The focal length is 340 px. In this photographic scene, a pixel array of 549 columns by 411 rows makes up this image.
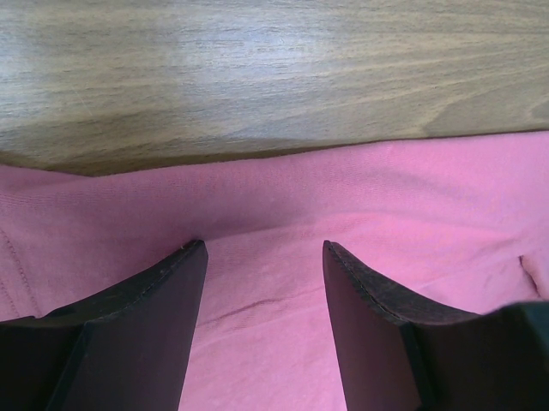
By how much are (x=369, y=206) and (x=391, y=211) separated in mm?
20

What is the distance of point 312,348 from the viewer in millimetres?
225

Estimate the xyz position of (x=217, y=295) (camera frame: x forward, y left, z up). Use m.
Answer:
(0.170, 0.030, -0.044)

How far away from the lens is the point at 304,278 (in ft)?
0.634

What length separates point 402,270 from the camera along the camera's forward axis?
0.772ft

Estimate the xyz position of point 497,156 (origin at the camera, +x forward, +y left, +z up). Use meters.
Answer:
(0.230, -0.152, 0.037)

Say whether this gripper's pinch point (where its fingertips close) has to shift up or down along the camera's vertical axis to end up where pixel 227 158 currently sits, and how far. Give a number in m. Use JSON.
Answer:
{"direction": "up", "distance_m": 0.038}

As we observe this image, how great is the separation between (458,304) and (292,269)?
197 millimetres

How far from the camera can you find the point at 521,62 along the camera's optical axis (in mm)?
206

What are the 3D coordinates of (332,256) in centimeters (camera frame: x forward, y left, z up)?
(12.3, -2.0, -1.7)

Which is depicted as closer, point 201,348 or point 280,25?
point 280,25

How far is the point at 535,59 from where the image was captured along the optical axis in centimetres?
21.1

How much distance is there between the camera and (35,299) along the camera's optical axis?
13.0cm

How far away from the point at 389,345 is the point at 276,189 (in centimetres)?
10.4

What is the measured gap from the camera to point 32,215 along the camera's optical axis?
11.6 centimetres

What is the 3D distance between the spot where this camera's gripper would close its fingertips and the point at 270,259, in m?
0.029

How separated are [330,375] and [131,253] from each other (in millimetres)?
180

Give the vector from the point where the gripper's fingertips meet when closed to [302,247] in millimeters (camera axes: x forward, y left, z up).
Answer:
(34, -20, -4)

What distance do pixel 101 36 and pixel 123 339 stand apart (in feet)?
0.307

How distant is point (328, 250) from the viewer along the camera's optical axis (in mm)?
134

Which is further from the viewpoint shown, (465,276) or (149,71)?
(465,276)

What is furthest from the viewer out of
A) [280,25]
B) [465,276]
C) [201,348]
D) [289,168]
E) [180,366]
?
[465,276]

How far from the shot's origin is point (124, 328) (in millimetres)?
70

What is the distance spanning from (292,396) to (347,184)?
158mm

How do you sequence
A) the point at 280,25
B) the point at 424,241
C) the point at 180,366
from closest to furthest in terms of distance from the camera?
the point at 180,366 → the point at 280,25 → the point at 424,241

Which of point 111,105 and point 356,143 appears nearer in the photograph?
point 111,105

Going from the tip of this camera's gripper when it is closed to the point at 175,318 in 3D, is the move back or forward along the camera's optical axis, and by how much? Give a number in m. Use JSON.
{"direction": "back", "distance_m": 0.046}
